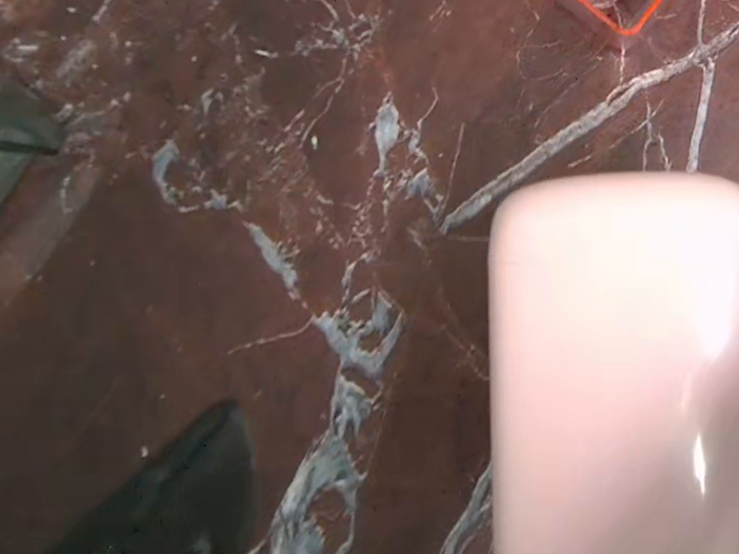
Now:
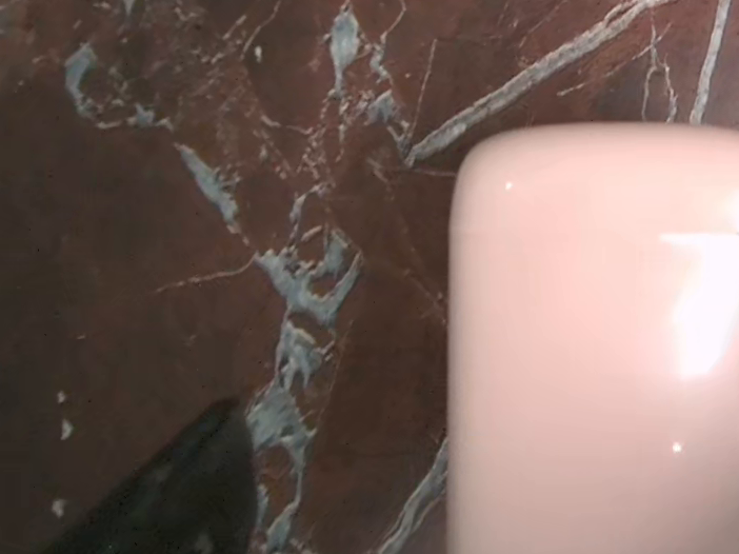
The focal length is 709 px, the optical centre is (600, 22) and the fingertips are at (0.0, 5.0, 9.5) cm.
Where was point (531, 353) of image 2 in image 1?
[556, 352]
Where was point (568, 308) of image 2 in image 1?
[584, 315]
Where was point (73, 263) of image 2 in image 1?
[156, 331]
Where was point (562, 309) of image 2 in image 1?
[579, 316]
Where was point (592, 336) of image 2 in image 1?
[604, 337]
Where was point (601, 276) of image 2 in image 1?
[609, 289]
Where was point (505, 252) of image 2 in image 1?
[531, 274]
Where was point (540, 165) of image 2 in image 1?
[556, 205]
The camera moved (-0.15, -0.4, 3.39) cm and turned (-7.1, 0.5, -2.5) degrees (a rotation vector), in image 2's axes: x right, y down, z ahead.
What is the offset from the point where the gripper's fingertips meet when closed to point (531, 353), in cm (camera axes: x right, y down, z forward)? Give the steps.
Same point in image 1: (556, 352)
Lens distortion: small
Without the rotation = (556, 352) rotated by (7.1, -0.5, 2.5) degrees = (540, 248)
Disparity in y = 248 - 353 = -105 px
Pixels from centre = 248 - 22 = 226 px
Depth = (focal length * move down - pixels from centre * move ahead) / disparity = (709 * (-0.4) - 226 * 3.39) / (-105) = (-283.6 - 766.14) / (-105) = -1049.74 / (-105) = 10.0 cm
Right of the camera ≈ -1.0 cm
Down from the camera ≈ 4.4 cm
From the fingertips = (right, down, depth) - fingertips = (-1.0, 4.4, 10.0) - (0.0, 5.0, 9.5) = (-1.0, -0.6, 0.5) cm
Between the fingers? maybe
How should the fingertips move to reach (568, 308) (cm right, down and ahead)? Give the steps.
Same point in image 1: (584, 315)
Lens distortion: small
Without the rotation = (584, 315) rotated by (7.1, -0.5, 2.5) degrees = (568, 216)
Disparity in y = 216 - 308 = -92 px
Pixels from centre = 216 - 22 = 194 px
Depth = (focal length * move down - pixels from centre * move ahead) / disparity = (709 * (-0.4) - 194 * 3.39) / (-92) = (-283.6 - 657.66) / (-92) = -941.26 / (-92) = 10.2 cm
Right of the camera ≈ -0.5 cm
Down from the camera ≈ 3.8 cm
From the fingertips = (right, down, depth) - fingertips = (-0.5, 3.8, 10.2) - (0.0, 5.0, 9.5) = (-0.5, -1.2, 0.7) cm
Between the fingers? maybe
